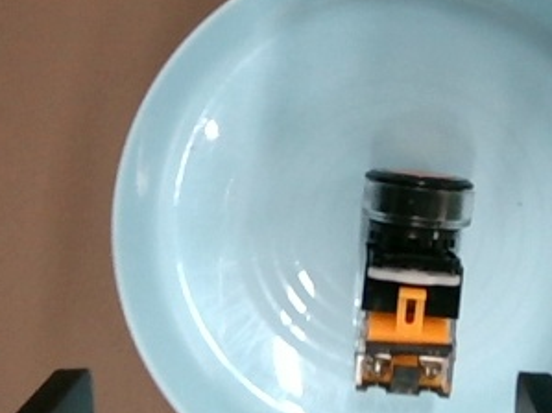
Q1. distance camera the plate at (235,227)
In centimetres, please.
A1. 25.0 centimeters from the camera.

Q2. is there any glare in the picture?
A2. yes, there are bright white reflections on the shiny surface.

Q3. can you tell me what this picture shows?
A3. a black and orange push-button switch lies on a shiny pale blue plate, which sits on a brown surface, with dark gripper tips at the bottom edge.

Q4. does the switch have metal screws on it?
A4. yes, there are metal screws at its bottom end.

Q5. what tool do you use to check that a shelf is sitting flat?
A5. a spirit level

